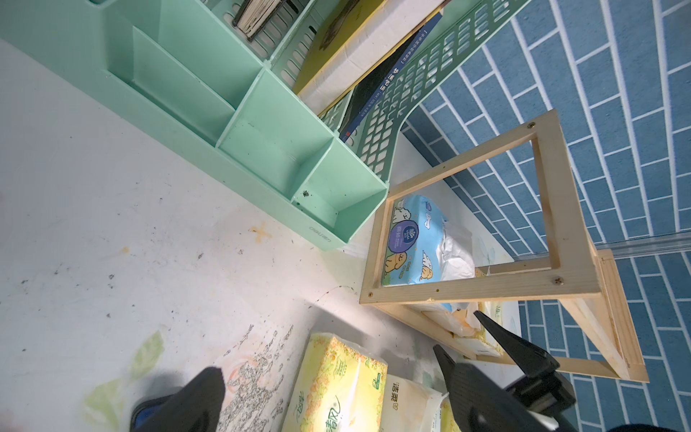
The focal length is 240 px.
What planar move lines the claw up with the yellow tissue pack at (337, 399), no forward motion? [cm] Return JSON. Positive means left and down. -> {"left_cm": 0.1, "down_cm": 15.2}
How far does the arm still need to advance before the fingertips are even with the yellow tissue pack at (337, 399)? [cm] Return JSON. -> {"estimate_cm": 7.7}
